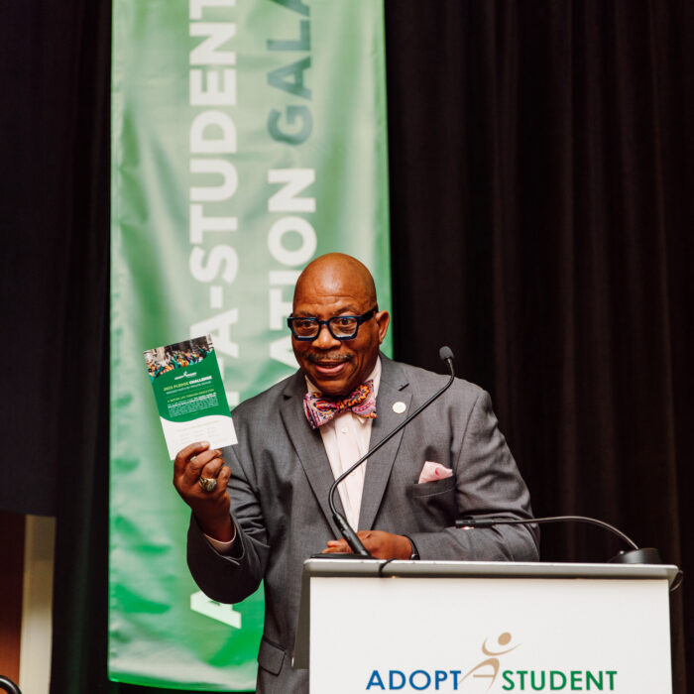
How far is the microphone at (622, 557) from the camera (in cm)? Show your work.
Opposite edges: (456, 521), (678, 587)
Physical size across the line of sight ≈ 37.7 cm
Size in the image = sqrt((678 - 456)^2 + (587 - 521)^2) = 232 px
Focal length ≈ 2410 px
Depth = focal length * physical size / size in the image = 2410 * 37.7 / 232 = 391.6 cm
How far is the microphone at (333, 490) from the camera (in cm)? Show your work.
Opposite edges: (449, 346), (351, 552)
Physical size across the line of sight ≈ 37.5 cm
Size in the image = sqrt((449 - 351)^2 + (552 - 346)^2) = 228 px
Depth = focal length * physical size / size in the image = 2410 * 37.5 / 228 = 396.4 cm
